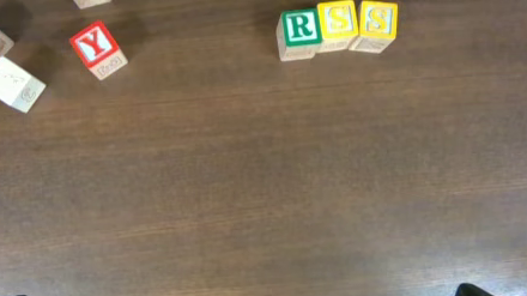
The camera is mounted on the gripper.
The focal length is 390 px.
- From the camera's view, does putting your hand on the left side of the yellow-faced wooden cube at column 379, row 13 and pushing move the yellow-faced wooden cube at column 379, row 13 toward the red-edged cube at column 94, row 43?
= no
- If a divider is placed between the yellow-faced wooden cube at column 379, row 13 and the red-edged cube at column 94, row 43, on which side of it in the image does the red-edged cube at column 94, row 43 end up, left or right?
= left
